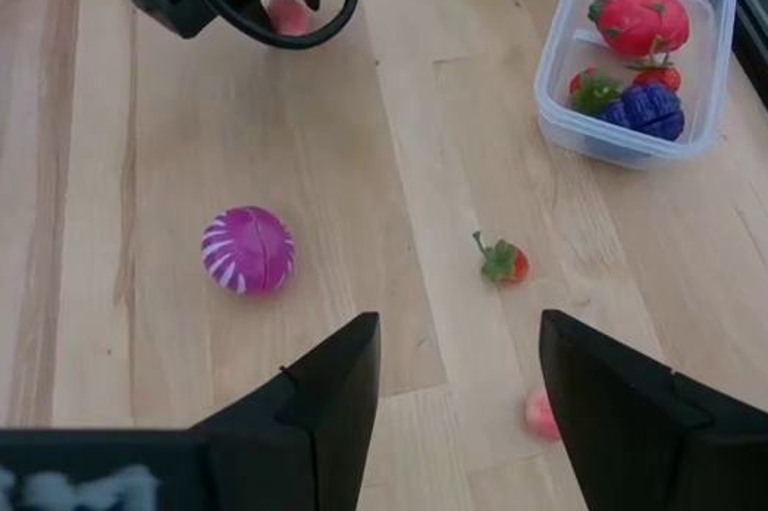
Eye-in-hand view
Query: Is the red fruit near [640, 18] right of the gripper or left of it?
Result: Right.
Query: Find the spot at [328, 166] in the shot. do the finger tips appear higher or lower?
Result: Lower.
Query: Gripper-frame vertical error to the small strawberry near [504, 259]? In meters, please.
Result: Down by 0.058 meters.
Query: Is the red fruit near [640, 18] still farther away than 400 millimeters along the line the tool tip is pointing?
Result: No.
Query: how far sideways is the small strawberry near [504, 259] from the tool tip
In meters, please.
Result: Right by 0.047 meters.
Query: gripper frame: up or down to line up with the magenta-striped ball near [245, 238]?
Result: Down.
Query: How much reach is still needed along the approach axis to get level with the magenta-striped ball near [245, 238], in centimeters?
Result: About 16.7 centimeters.
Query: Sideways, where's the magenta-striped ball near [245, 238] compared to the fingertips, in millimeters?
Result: Left by 110 millimeters.
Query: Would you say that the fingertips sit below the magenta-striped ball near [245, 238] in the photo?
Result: Yes.
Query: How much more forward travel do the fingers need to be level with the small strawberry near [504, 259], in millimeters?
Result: About 191 millimeters.
